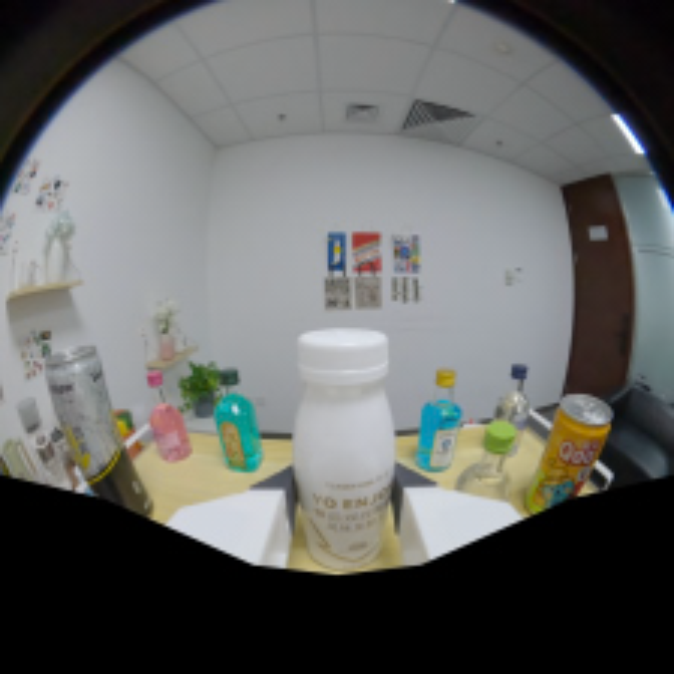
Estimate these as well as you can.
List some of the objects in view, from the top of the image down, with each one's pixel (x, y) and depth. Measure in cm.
- clear bottle dark cap: [519, 371]; 21.1 cm
- green potted plant: [200, 389]; 125.6 cm
- blue glass bottle: [440, 419]; 21.1 cm
- pink glass bottle: [170, 428]; 21.9 cm
- blue glass bottle: [239, 434]; 21.4 cm
- clear bottle green cap: [500, 434]; 11.1 cm

